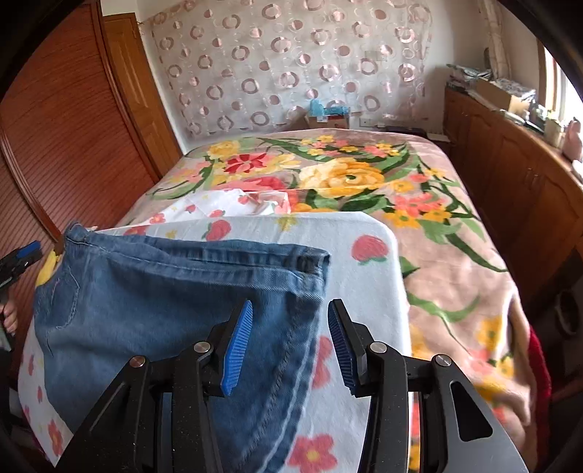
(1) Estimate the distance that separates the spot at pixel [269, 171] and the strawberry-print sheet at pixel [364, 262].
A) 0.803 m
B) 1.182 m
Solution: A
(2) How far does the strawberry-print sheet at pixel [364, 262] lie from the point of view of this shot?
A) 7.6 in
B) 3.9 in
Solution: A
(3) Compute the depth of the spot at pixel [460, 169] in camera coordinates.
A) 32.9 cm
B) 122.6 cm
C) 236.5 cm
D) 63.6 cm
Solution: B
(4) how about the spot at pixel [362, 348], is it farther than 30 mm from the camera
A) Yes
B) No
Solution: A
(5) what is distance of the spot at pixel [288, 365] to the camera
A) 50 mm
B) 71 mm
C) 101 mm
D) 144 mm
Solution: D
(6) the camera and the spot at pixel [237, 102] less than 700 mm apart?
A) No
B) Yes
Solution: A
